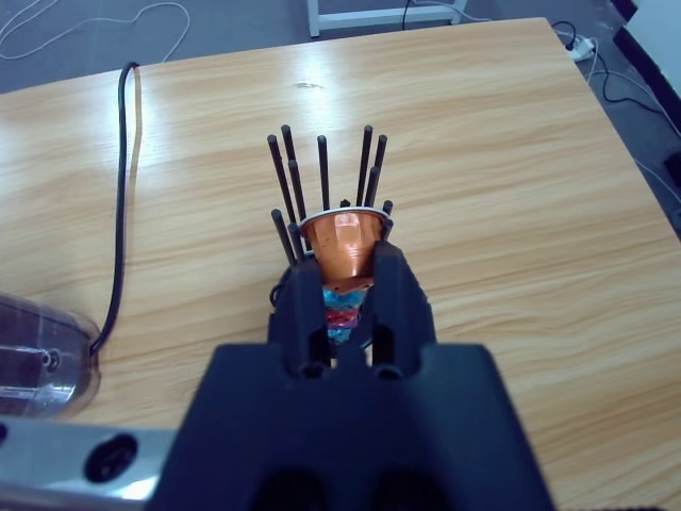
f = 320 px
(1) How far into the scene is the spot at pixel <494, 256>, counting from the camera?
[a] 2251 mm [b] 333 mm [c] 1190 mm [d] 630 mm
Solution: b
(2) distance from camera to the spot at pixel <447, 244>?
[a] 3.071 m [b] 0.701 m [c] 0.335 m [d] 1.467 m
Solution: c
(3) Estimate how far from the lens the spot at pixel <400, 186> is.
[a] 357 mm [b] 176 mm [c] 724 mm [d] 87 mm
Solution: a
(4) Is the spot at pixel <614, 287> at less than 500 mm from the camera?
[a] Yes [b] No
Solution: a
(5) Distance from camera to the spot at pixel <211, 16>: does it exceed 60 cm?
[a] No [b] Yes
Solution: b
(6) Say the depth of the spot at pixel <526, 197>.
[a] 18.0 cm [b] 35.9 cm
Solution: b
